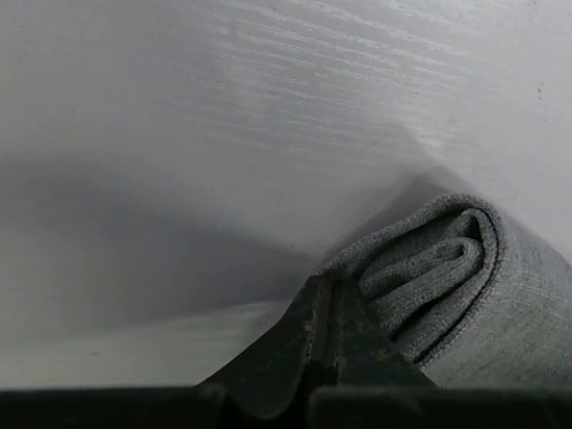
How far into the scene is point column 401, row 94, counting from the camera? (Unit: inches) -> 5.1 inches
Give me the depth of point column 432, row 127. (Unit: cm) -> 13.6 centimeters
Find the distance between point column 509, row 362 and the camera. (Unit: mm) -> 168 millimeters
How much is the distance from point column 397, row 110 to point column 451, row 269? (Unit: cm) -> 4.4 centimeters
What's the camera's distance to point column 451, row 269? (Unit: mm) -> 141 millimeters
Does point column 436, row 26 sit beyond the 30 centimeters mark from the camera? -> No
